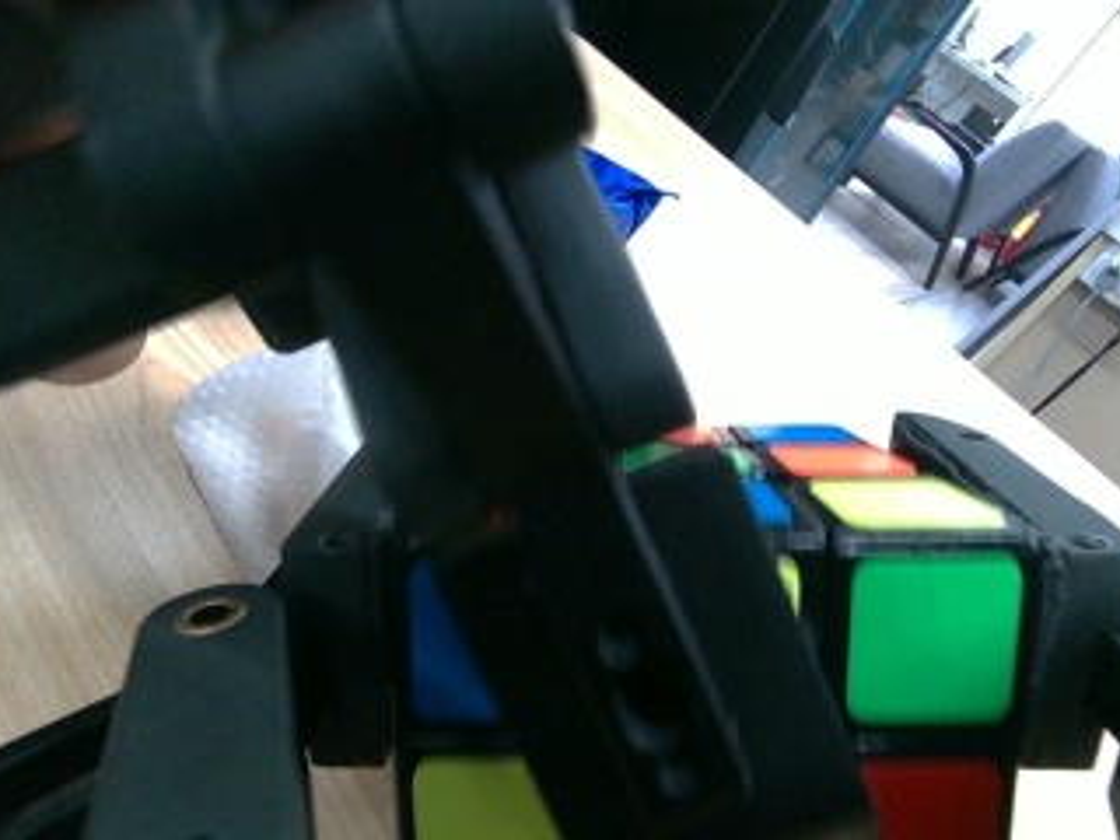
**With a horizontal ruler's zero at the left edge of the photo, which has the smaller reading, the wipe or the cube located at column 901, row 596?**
the wipe

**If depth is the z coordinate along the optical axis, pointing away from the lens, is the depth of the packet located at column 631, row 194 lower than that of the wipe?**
no

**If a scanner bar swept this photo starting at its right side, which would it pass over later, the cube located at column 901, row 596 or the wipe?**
the wipe

